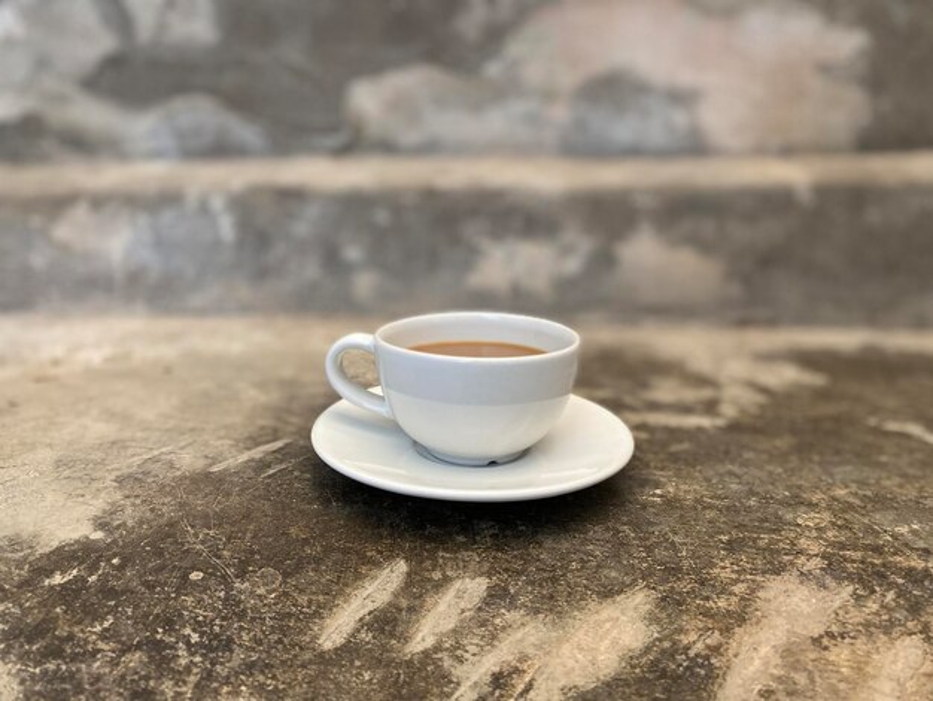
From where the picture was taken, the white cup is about 59 cm away.
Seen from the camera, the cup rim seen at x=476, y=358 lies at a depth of 59 cm.
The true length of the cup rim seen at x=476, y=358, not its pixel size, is 10 cm.
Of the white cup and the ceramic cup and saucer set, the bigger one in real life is the ceramic cup and saucer set.
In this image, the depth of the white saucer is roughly 59 cm.
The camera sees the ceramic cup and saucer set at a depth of 59 cm.
